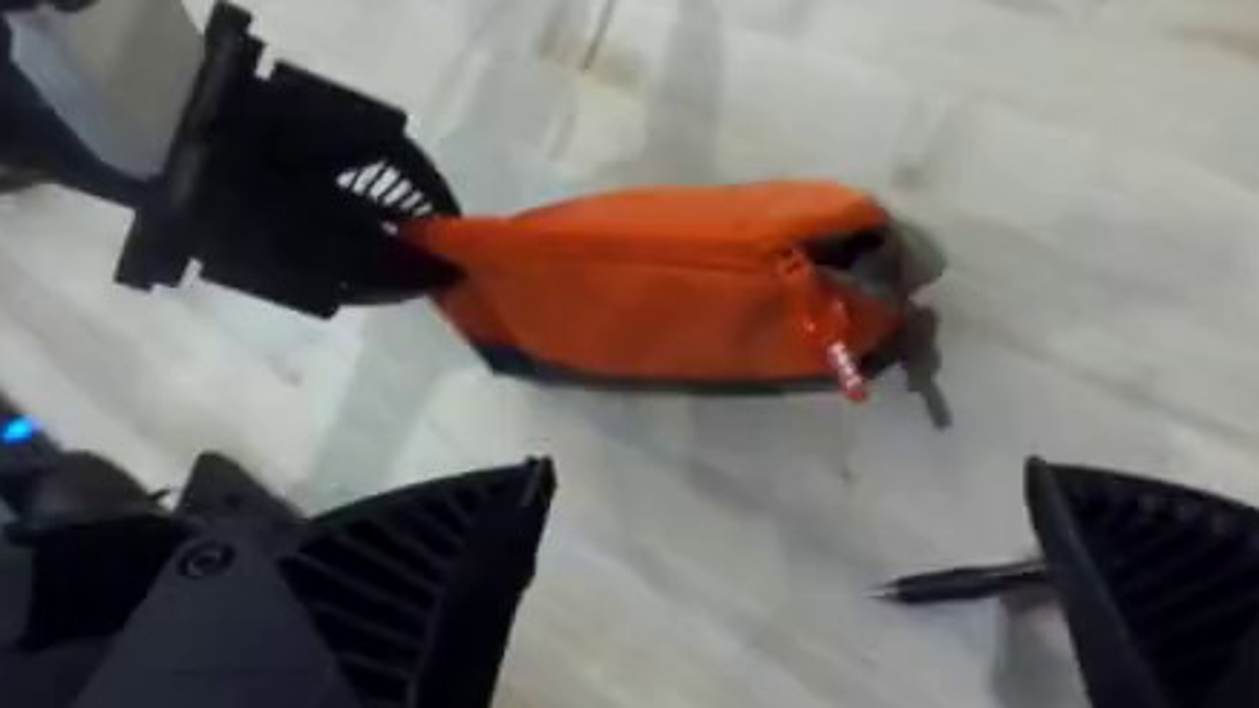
Q: Length of the bag located at <707, 289> (longest side), in millimetres?
A: 182 millimetres.
Q: From this vantage point, how far off is the bag located at <707, 289>, in millimetres?
A: 390 millimetres.
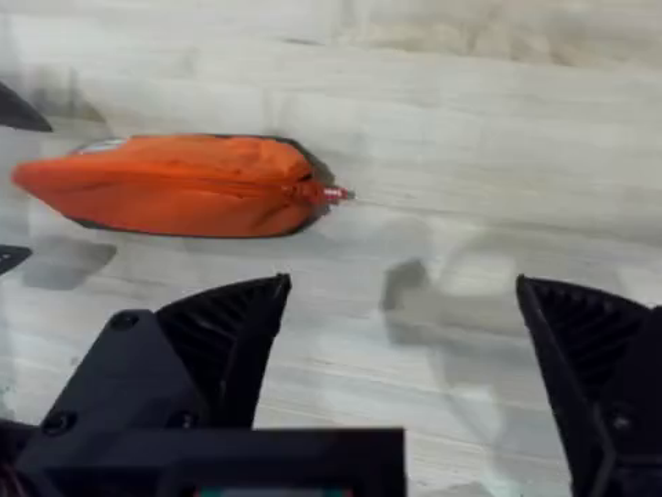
Q: Length of the orange fabric located at <191, 185> (longest side), in millimetres?
A: 227 millimetres.
Q: From this vantage point, how far off is the orange fabric located at <191, 185>, in millimetres?
A: 374 millimetres.
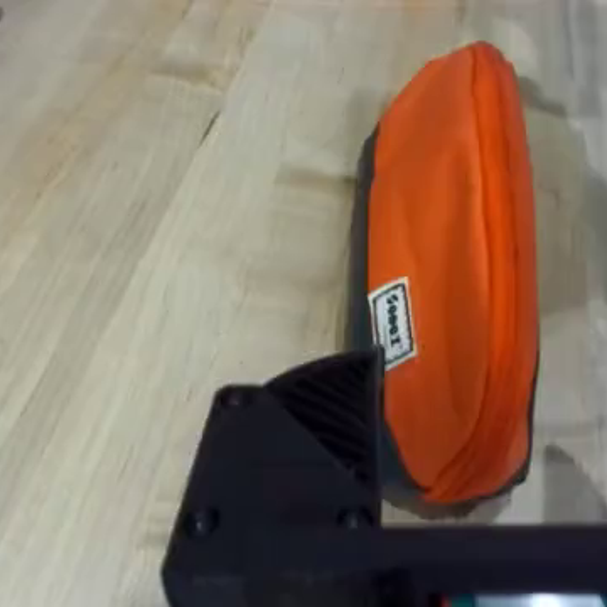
Q: From this vantage point, how far off is the small white label located at <388, 300>, in millimetres?
A: 252 millimetres.
